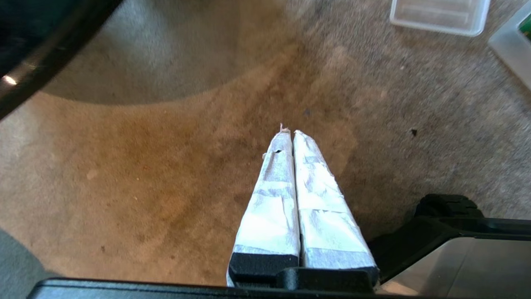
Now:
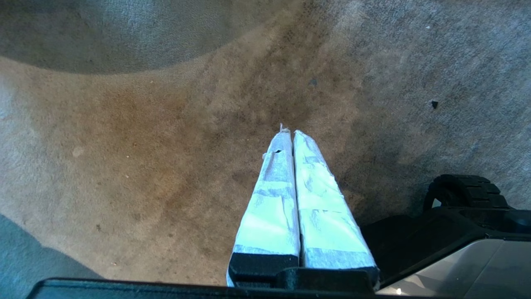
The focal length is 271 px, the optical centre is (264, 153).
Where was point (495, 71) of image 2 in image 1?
[463, 104]
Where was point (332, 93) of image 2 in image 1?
[323, 122]
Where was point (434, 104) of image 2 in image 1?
[413, 131]
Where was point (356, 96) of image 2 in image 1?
[345, 124]
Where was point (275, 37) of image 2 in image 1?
[273, 75]
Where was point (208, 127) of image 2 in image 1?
[213, 152]
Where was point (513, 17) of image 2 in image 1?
[471, 60]
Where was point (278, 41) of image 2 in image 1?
[276, 78]
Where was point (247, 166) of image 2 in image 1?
[248, 188]
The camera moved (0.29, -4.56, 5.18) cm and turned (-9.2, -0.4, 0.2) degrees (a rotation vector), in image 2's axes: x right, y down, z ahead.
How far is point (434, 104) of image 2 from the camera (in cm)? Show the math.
Match in image 1: (413, 131)
Lens distortion: small
With the camera's turn undone = (413, 131) rotated by (9.2, 0.4, -0.2) degrees = (419, 86)
Disparity in y = 86 − 104 = -18 px
Pixels from centre = 86 − 153 = -67 px
Depth = (focal length × move down − pixels from centre × move ahead) / disparity = (271 × (-4.56) − (-67) × 5.18) / (-18) = (-1235.76 − (-347.06)) / (-18) = -888.7 / (-18) = 49.4 cm
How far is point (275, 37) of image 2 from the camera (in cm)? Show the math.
Match in image 1: (273, 75)
Lens distortion: small
With the camera's turn undone = (273, 75) rotated by (9.2, 0.4, -0.2) degrees = (275, 25)
Disparity in y = 25 − 37 = -12 px
Pixels from centre = 25 − 153 = -128 px
Depth = (focal length × move down − pixels from centre × move ahead) / disparity = (271 × (-4.56) − (-128) × 5.18) / (-12) = (-1235.76 − (-663.04)) / (-12) = -572.72 / (-12) = 47.7 cm
